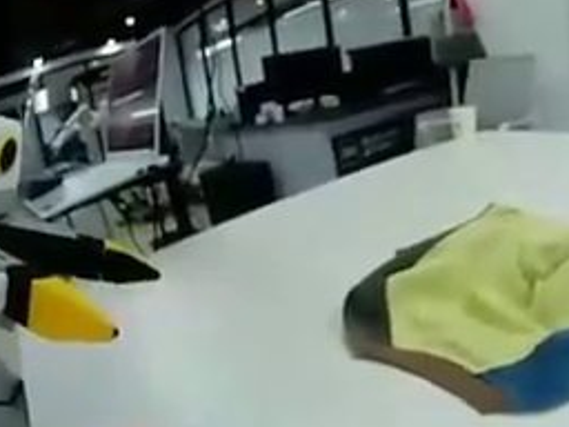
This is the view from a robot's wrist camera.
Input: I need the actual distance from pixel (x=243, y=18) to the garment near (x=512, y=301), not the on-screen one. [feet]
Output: ~20.4 feet.
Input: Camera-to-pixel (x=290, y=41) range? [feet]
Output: ~17.3 feet.
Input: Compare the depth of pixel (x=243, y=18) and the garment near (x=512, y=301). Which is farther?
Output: Pixel (x=243, y=18).
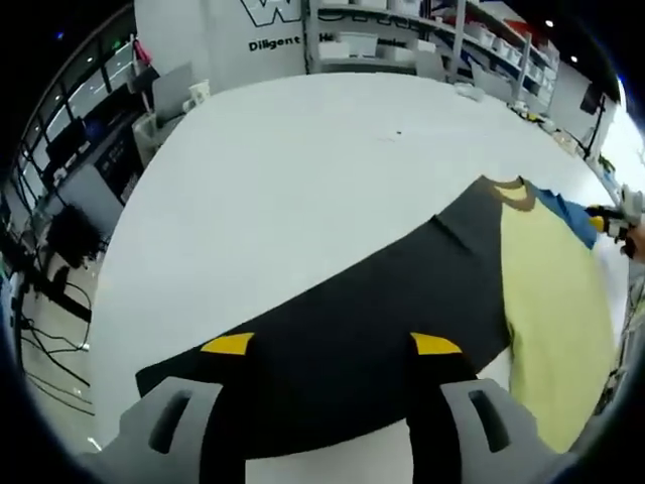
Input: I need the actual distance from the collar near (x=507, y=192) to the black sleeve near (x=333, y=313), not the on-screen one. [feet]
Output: ~1.0 feet.
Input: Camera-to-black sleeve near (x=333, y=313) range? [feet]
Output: ~0.5 feet.
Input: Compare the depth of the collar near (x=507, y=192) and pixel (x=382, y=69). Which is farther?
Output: Pixel (x=382, y=69).
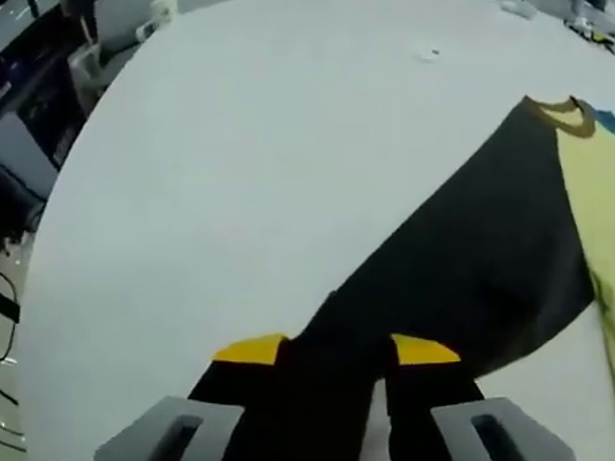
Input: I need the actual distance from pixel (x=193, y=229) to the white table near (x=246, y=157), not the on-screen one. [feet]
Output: ~0.2 feet.
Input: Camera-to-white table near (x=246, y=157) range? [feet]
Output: ~0.7 feet.
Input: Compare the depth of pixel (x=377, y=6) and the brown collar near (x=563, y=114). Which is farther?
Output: Pixel (x=377, y=6).
